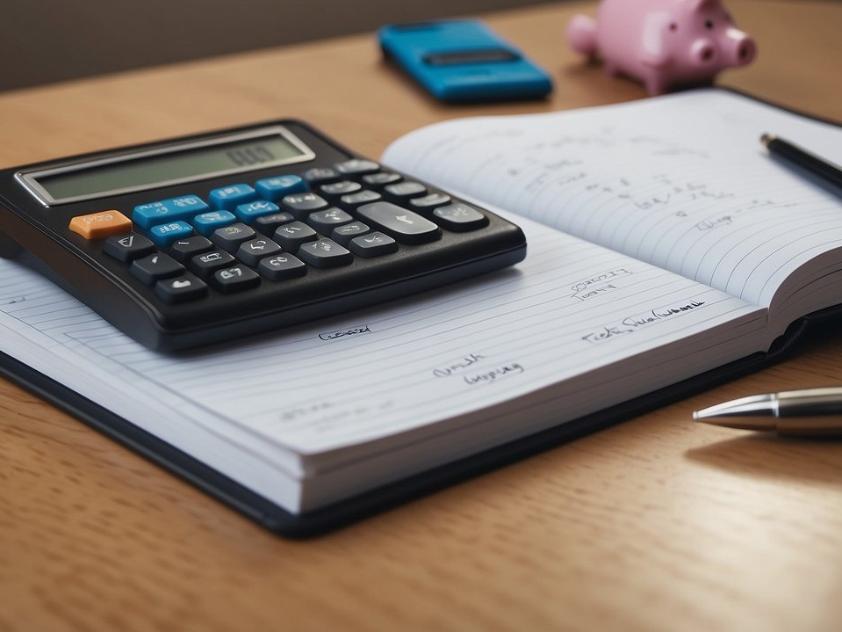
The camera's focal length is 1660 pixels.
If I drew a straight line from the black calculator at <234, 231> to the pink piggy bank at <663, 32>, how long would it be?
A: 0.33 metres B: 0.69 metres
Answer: A
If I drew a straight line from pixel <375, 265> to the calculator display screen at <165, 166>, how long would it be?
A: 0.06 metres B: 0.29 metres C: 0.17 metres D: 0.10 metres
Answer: D
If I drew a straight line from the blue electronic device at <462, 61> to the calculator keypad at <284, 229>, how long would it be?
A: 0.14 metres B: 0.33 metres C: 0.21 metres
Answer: B
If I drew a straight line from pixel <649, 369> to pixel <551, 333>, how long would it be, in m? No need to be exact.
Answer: 0.03 metres
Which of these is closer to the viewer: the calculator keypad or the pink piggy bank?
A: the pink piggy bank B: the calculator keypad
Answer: B
